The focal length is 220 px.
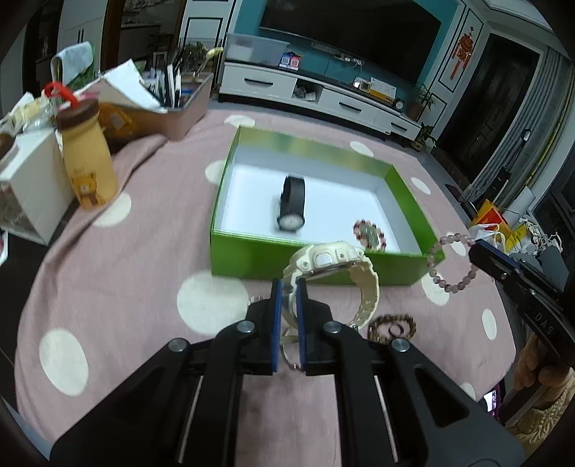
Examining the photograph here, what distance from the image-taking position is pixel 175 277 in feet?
0.667

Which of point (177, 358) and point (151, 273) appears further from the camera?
point (151, 273)

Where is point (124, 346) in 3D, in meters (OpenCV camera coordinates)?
(-0.150, 0.109, 0.139)

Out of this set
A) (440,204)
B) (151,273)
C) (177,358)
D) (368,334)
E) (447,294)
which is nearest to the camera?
(177,358)

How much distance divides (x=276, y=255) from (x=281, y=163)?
20.5cm

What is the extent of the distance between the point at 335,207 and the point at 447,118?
298.0cm

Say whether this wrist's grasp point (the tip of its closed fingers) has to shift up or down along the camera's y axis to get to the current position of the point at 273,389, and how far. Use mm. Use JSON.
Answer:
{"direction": "down", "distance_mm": 110}

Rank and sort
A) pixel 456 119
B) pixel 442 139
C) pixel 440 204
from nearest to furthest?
pixel 440 204 < pixel 456 119 < pixel 442 139

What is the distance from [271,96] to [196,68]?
0.719m

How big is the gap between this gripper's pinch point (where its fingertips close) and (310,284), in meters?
0.119

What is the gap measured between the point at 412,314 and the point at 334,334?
247mm

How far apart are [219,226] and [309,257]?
0.485 ft

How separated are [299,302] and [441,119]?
3131 millimetres

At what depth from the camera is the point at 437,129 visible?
2.187 metres

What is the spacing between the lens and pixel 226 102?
1.602m

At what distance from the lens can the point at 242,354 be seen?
0.226ft

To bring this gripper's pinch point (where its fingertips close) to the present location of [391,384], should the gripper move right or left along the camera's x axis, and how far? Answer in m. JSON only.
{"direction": "right", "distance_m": 0.035}

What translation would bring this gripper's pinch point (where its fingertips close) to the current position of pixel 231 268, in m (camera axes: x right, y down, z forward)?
(-0.054, 0.004, 0.075)

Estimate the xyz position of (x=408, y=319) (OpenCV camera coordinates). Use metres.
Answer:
(0.157, 0.119, 0.240)

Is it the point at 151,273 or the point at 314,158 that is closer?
the point at 151,273

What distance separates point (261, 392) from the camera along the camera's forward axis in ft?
0.506

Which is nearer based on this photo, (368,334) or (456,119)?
(368,334)

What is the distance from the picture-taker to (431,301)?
0.271 meters

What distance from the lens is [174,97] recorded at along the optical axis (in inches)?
12.60

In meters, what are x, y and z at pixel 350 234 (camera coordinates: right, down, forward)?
(0.092, 0.010, 0.313)

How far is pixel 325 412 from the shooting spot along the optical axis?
151mm

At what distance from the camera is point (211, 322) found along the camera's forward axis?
18.6 centimetres
